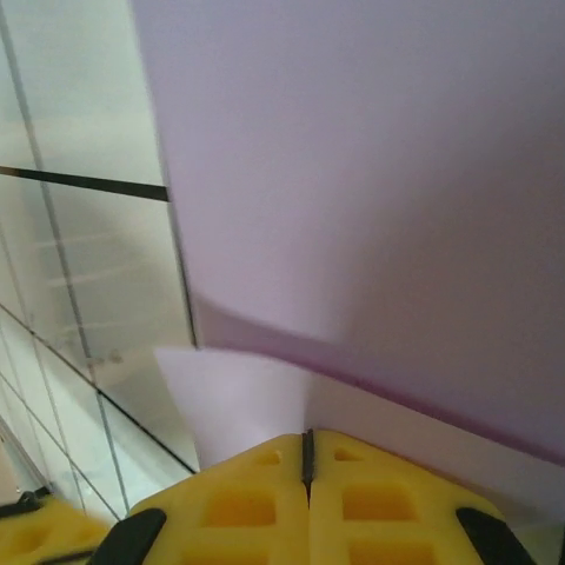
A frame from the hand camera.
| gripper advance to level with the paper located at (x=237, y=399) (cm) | 3.0 |
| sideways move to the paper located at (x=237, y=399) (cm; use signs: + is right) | -1.9 |
